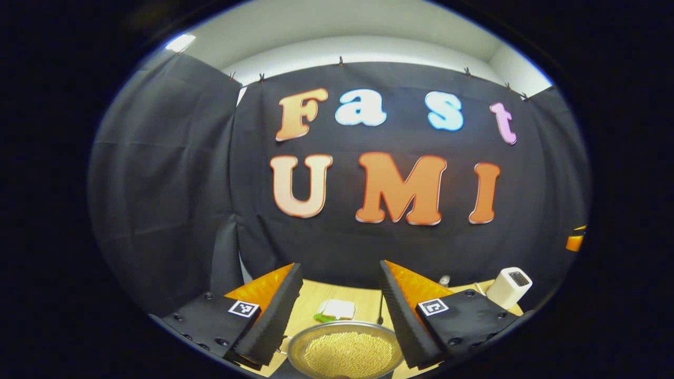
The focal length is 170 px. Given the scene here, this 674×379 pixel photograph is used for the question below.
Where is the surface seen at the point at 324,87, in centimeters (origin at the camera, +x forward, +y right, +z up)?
(69.0, -6.4, 60.4)

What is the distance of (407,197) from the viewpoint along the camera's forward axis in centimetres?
57.5

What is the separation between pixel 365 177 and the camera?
0.63 metres

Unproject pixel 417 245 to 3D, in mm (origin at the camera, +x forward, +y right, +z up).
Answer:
(605, 331, -243)

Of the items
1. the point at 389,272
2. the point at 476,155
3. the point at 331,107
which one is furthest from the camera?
the point at 331,107

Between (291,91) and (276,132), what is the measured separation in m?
0.29

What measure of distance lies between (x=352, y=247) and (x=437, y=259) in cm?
40.2

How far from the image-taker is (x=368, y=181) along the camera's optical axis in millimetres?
621

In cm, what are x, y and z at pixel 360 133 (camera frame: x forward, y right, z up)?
(62.2, 9.5, 26.7)

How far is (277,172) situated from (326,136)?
310 millimetres

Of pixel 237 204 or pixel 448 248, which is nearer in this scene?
pixel 448 248

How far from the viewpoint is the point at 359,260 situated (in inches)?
29.55

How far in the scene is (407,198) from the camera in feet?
1.89

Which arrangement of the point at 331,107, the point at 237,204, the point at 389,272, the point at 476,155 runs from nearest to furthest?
the point at 389,272, the point at 476,155, the point at 331,107, the point at 237,204

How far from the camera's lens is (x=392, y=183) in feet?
1.93

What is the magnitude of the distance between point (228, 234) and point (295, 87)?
1.06m

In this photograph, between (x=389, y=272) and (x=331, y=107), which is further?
(x=331, y=107)

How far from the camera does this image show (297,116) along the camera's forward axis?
2.424 feet

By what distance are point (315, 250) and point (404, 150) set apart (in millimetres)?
697

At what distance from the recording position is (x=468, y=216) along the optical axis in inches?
18.93

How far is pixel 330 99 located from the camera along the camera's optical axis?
667mm

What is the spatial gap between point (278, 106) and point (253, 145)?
0.937 ft
